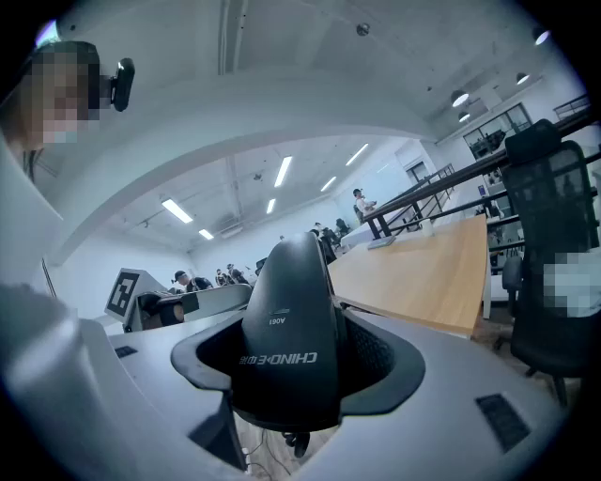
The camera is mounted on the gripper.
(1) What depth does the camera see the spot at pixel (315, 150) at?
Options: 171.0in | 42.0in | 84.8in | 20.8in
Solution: 171.0in
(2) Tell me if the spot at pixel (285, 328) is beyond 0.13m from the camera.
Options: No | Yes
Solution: No
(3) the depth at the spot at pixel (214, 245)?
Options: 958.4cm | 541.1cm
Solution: 541.1cm
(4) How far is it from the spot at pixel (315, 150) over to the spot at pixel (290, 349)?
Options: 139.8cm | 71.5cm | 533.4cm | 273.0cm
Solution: 533.4cm
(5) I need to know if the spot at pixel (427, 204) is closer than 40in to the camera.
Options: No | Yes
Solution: No
